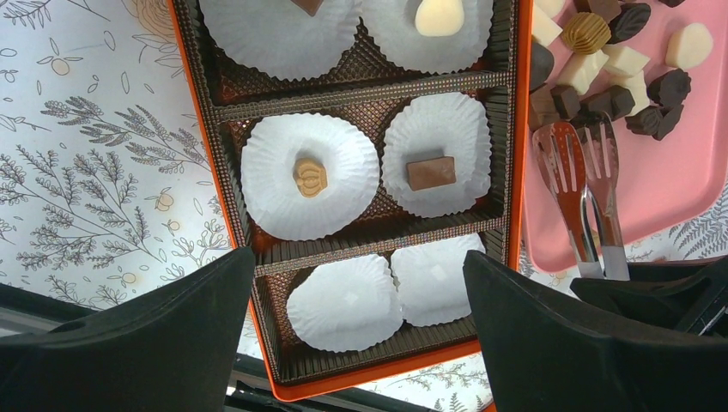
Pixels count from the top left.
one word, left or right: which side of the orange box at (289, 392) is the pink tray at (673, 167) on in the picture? right
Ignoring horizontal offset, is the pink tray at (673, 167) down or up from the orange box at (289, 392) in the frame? up
